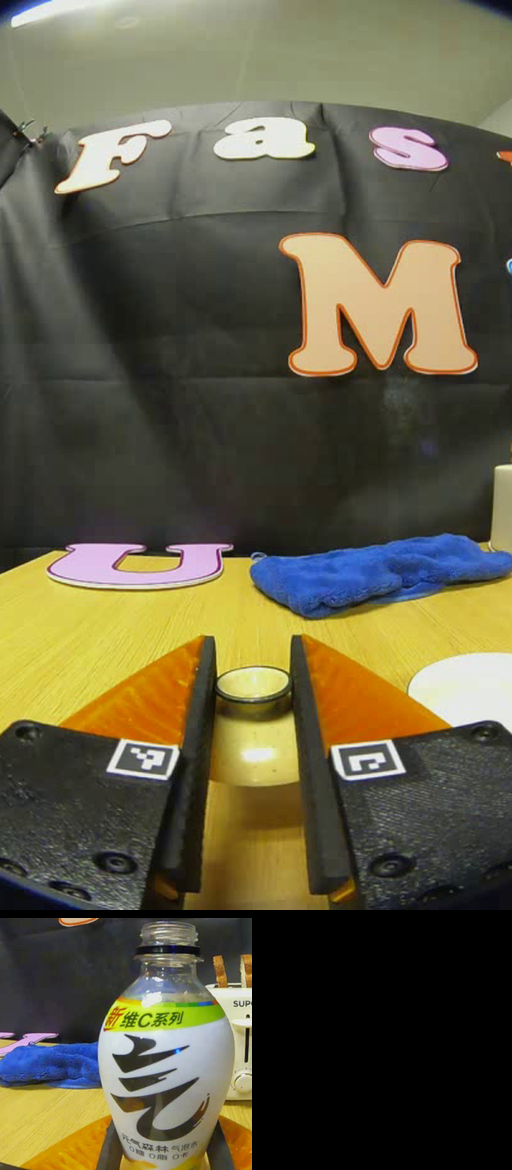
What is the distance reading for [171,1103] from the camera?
3.66 inches

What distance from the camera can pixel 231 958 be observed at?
47.5cm

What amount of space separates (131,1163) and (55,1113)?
0.225 metres

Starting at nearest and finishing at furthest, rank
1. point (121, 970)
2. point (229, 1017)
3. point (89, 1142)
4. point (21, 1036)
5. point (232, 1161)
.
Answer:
1. point (232, 1161)
2. point (89, 1142)
3. point (229, 1017)
4. point (121, 970)
5. point (21, 1036)

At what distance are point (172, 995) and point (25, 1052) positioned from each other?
1.260ft

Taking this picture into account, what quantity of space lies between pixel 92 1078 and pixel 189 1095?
30.2 centimetres

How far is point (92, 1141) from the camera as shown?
11.9 cm

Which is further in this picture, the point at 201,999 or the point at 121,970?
the point at 121,970

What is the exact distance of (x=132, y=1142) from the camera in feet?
0.358

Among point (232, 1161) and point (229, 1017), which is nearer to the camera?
point (232, 1161)

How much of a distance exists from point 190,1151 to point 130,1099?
44 mm

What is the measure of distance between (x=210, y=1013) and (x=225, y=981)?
0.287 metres

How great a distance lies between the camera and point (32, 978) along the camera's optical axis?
2.257 ft

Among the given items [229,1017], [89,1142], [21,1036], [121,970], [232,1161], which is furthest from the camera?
[21,1036]

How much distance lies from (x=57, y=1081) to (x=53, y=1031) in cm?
36.8

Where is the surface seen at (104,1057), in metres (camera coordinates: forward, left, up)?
(0.103, 0.009, -0.007)

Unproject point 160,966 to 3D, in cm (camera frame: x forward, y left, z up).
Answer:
(10.1, -1.4, 3.8)

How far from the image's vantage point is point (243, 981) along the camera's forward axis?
0.352 metres

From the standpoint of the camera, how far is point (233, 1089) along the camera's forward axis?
0.287 metres

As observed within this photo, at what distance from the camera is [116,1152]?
0.116m

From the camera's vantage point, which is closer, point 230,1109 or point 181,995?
point 181,995

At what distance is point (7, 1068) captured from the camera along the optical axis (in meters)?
0.387

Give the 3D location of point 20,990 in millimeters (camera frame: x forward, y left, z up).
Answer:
(721, 343, 179)
